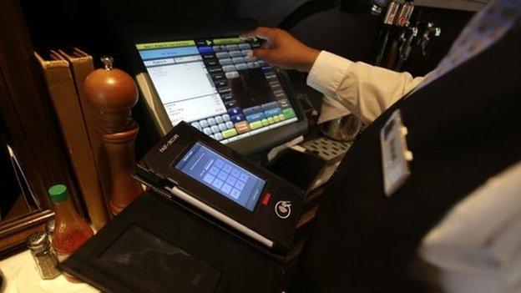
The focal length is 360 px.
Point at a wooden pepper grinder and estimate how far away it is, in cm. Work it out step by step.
Location: (116, 128)
Opposite edges: (106, 57), (124, 207)
Size in pixels = sqrt((124 - 106)**2 + (207 - 57)**2) = 151 px
Actual size ~ 17.7 cm
Distance from the camera = focal length * actual size / size in pixels = 360 * 17.7 / 151 = 42.2 cm
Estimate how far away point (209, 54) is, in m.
0.598
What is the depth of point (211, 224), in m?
0.431
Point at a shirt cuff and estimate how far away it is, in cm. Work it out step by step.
Location: (328, 73)
Opposite edges: (317, 90), (339, 56)
Size in pixels = sqrt((339 - 317)**2 + (90 - 56)**2) = 40 px
Actual size ~ 8.0 cm
Distance from the camera = focal length * actual size / size in pixels = 360 * 8.0 / 40 = 72.0 cm
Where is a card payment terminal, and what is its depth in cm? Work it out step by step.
Location: (224, 185)
Opposite edges: (152, 149), (295, 224)
Size in pixels = sqrt((295 - 152)**2 + (224 - 149)**2) = 161 px
Actual size ~ 19.9 cm
Distance from the camera = focal length * actual size / size in pixels = 360 * 19.9 / 161 = 44.5 cm
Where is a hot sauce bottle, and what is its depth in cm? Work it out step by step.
Location: (67, 225)
Opposite edges: (60, 184), (76, 282)
Size in pixels = sqrt((76 - 60)**2 + (282 - 184)**2) = 99 px
Actual size ~ 12.3 cm
Distance from the camera = focal length * actual size / size in pixels = 360 * 12.3 / 99 = 44.7 cm
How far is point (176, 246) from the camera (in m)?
0.395
